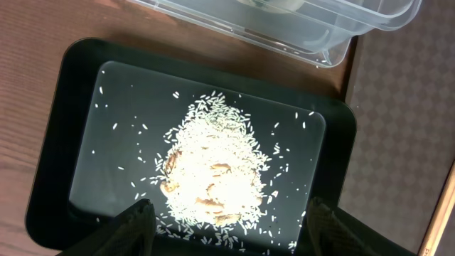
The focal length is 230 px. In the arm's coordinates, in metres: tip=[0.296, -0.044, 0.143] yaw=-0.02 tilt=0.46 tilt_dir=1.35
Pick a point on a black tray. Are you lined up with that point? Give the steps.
Black tray: pixel (100, 64)
Going straight down, the gripper lands at: (214, 160)
Offset right in the image ≈ -0.115 m
Offset up in the image ≈ 0.097 m
Image right, in the arm's axes = (cos(yaw), sin(yaw)) = (cos(-0.02), sin(-0.02)) = (1.000, -0.020)
Image up, in the arm's axes = (-sin(yaw), cos(yaw)) = (0.020, 1.000)
Move = offset right · image right + offset up · image up = -0.115 · (1.000, -0.020) + 0.097 · (0.020, 1.000) = (-0.113, 0.099) m
Target = tip + move = (0.296, -0.044) + (-0.113, 0.099) = (0.183, 0.055) m
Length of the move = √((-0.113)² + 0.099²) = 0.150 m
Lined up (within 0.02 m)? 0.150 ≥ 0.02, so no
